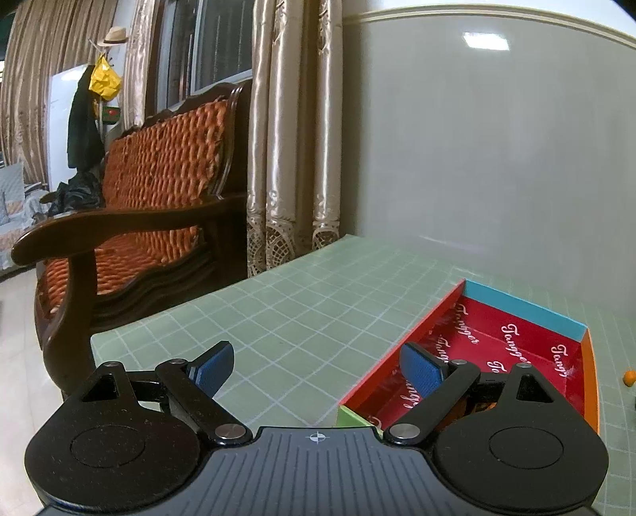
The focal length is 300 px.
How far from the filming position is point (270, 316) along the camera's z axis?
0.334 m

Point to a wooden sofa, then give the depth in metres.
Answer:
(159, 191), 0.893 metres

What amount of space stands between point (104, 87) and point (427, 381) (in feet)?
7.879

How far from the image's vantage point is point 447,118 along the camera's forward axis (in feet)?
1.580

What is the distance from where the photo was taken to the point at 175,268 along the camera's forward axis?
673 mm

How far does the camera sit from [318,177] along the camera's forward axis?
61.8 centimetres

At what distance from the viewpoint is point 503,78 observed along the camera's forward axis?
0.381 meters

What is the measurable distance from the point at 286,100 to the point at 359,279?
394mm

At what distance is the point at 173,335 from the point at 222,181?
1.698 feet

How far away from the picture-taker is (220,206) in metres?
0.646

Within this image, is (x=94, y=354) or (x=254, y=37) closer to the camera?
(x=94, y=354)

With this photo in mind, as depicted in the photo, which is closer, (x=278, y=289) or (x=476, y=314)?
(x=476, y=314)

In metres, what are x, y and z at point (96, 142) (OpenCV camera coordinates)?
(-1.529, -0.906, 1.470)

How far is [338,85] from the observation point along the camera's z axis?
536mm

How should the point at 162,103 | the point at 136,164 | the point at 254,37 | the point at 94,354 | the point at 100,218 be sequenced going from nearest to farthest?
1. the point at 94,354
2. the point at 100,218
3. the point at 254,37
4. the point at 136,164
5. the point at 162,103

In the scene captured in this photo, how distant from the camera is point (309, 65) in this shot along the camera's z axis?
52.7 cm

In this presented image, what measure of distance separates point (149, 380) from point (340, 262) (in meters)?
0.423

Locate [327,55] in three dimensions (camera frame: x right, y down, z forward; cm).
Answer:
(1.9, -45.7, 50.0)
